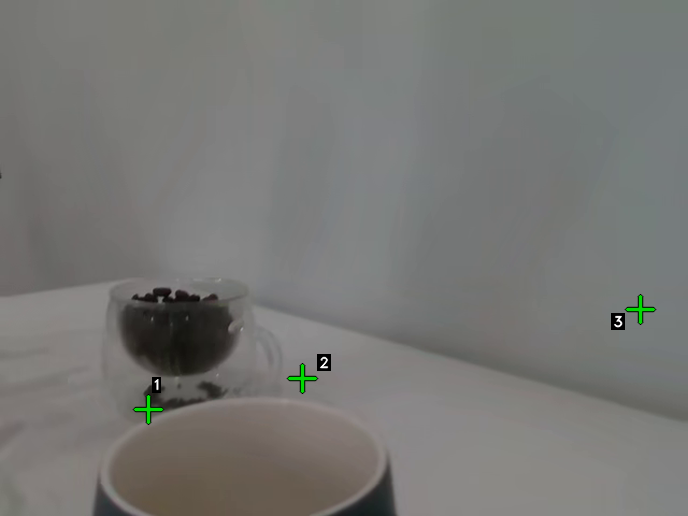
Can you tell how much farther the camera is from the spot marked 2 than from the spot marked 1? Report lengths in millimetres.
68 millimetres
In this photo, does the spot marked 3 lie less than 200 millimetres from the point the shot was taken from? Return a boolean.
false
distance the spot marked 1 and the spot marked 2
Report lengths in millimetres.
120 millimetres
